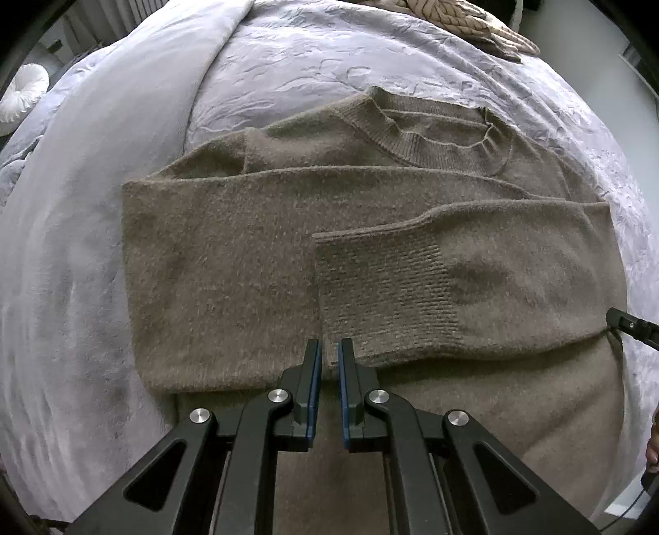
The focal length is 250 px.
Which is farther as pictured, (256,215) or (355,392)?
(256,215)

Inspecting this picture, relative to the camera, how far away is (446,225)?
146 millimetres

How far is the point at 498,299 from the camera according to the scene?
0.136 metres

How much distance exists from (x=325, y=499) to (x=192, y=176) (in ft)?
0.759

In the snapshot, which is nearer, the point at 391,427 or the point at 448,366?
the point at 391,427

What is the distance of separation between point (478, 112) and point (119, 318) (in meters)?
0.352

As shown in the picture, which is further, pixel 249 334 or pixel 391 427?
pixel 249 334

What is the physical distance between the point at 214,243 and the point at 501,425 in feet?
0.702

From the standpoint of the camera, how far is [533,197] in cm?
15.8

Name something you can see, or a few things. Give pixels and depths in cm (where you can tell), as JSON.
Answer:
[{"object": "fuzzy taupe knit sweater", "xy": [255, 263], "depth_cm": 14.0}, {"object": "knitted throw", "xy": [465, 20]}, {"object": "round white cushion", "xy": [20, 96]}]

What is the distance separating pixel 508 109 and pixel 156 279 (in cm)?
35.9

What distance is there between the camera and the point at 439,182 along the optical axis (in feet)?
0.516

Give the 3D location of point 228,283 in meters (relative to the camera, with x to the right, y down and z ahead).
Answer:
(-0.057, 0.001, 0.136)

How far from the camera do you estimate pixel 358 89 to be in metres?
0.183

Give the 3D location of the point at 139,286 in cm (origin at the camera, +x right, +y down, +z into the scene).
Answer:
(-11.7, 0.3, 12.5)

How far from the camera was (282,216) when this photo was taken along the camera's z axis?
0.147 meters

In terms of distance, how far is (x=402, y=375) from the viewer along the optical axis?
13.1cm

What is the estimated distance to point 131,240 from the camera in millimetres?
129
